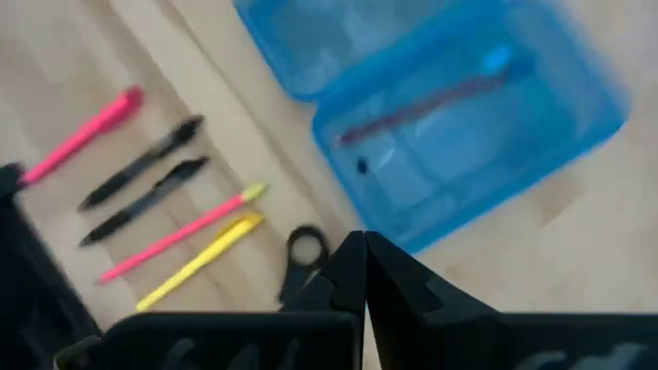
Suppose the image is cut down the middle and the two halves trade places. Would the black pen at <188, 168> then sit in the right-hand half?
yes
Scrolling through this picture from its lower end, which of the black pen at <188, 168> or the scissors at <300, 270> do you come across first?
the scissors
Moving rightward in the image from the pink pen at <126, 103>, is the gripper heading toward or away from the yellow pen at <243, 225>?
toward
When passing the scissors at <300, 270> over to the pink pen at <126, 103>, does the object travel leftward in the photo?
yes
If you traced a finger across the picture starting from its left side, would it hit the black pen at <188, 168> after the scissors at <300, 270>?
no
